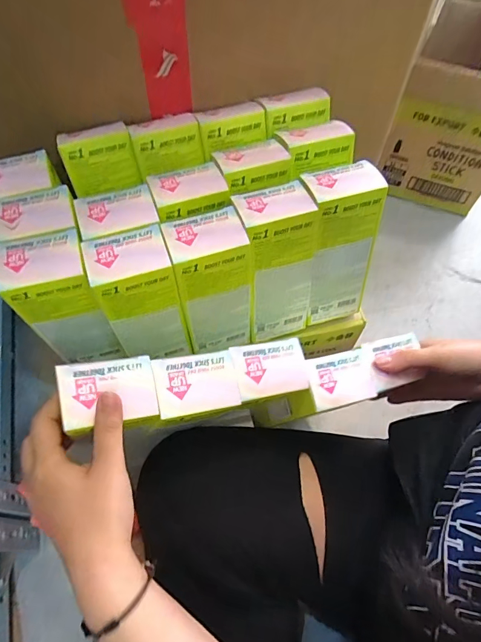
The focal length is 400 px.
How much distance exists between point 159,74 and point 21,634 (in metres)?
0.70

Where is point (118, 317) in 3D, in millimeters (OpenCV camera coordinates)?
(-115, -1, 382)

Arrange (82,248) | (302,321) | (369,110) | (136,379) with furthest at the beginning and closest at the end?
(369,110), (302,321), (82,248), (136,379)

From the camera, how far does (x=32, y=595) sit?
1.682 ft

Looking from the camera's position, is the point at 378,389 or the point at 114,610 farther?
the point at 378,389

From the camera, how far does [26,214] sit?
0.37 m

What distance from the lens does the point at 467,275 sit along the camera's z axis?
2.596 ft

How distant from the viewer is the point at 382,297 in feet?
2.52

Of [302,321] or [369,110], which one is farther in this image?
[369,110]

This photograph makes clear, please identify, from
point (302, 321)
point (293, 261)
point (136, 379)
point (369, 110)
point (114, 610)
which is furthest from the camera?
point (369, 110)

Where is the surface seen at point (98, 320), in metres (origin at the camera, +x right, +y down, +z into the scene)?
(-0.141, 0.002, 0.402)

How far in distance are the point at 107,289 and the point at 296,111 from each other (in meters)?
0.28

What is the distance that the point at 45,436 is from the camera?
0.31m

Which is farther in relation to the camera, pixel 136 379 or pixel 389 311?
pixel 389 311

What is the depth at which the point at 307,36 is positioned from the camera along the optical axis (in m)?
0.51

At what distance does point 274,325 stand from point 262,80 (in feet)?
1.09

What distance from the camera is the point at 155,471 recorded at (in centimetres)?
46.7

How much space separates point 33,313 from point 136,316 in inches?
3.54

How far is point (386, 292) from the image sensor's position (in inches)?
30.40

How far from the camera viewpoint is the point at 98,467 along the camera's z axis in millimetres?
276

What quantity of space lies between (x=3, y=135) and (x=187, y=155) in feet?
0.71

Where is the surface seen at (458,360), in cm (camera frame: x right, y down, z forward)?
(21.1, 4.0, 38.2)

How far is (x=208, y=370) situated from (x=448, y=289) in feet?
2.02
